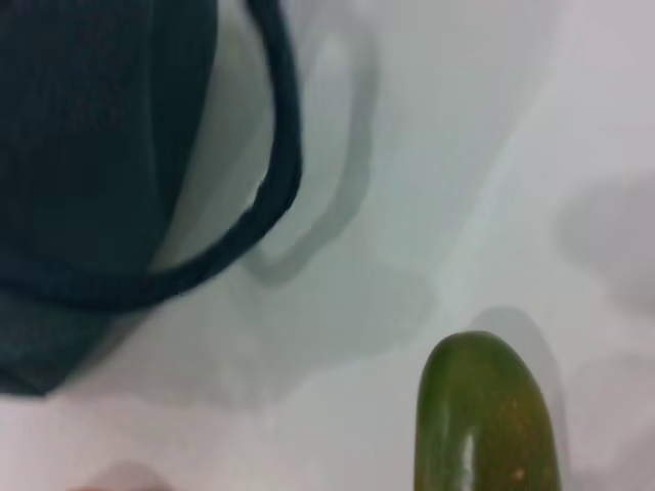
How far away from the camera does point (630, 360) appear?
0.227 meters

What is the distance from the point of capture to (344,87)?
0.306m

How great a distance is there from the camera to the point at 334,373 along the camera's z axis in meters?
0.262

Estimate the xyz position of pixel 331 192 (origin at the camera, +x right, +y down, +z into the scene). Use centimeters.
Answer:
(-0.2, -2.6, 28.8)

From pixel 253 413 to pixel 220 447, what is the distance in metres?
0.020

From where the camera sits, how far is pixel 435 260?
26.3 centimetres

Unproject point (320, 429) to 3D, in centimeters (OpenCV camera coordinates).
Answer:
(-0.6, 7.5, 25.6)

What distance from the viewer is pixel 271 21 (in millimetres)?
332

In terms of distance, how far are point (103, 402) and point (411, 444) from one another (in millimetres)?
146

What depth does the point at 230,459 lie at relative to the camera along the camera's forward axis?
0.864ft

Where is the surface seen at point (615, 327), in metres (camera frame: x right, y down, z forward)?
(0.104, 0.030, 0.233)

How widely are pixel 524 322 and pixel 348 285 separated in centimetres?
7.5

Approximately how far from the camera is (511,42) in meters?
0.286

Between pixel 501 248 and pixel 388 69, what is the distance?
0.107 meters

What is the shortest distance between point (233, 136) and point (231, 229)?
51 mm

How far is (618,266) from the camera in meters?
0.240

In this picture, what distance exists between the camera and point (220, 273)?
293mm

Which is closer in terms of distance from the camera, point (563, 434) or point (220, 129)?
point (563, 434)

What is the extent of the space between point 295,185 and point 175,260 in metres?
0.069
